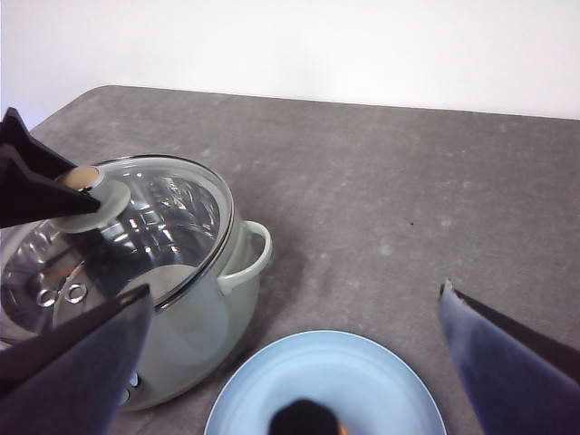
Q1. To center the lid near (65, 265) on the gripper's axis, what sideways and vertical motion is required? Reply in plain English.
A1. Shift 24.9 centimetres left and 13.7 centimetres down.

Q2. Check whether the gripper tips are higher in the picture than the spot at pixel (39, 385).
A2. Yes.

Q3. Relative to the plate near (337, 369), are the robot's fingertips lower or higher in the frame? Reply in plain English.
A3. The robot's fingertips are higher in the frame.

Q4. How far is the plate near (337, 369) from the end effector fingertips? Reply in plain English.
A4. Around 28.9 centimetres to the plate near (337, 369).

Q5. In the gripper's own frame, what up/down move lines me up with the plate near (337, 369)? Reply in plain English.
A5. Go 20.7 centimetres down.

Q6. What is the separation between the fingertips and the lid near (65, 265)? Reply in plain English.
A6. The gap is 39.8 centimetres.

